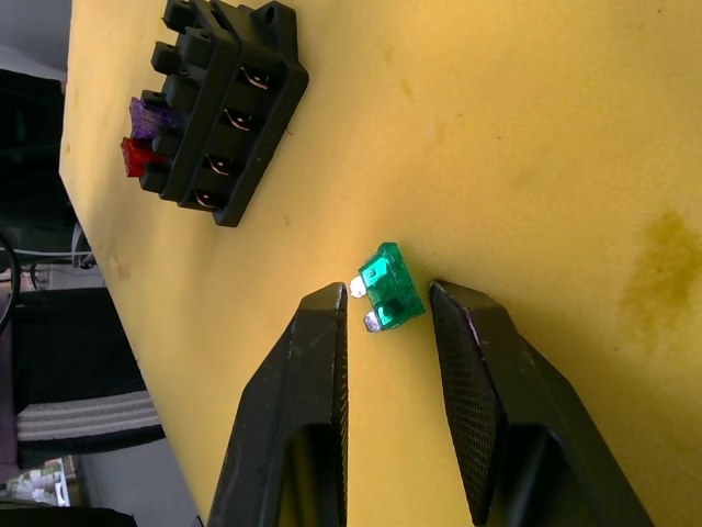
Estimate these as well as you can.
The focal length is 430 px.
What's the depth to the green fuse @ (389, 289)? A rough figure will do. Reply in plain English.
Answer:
From where the picture was taken, the green fuse @ (389, 289) is about 0.10 m away.
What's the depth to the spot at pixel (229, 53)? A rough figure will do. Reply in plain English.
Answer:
From where the picture was taken, the spot at pixel (229, 53) is about 0.12 m away.
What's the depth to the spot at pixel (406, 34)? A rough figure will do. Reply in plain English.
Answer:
From where the picture was taken, the spot at pixel (406, 34) is about 0.10 m away.
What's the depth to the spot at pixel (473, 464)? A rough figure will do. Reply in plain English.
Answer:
From where the picture was taken, the spot at pixel (473, 464) is about 0.07 m away.
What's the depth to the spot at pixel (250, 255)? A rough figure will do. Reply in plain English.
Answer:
From where the picture was taken, the spot at pixel (250, 255) is about 0.16 m away.
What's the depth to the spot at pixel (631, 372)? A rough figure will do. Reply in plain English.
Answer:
From where the picture was taken, the spot at pixel (631, 372) is about 0.07 m away.
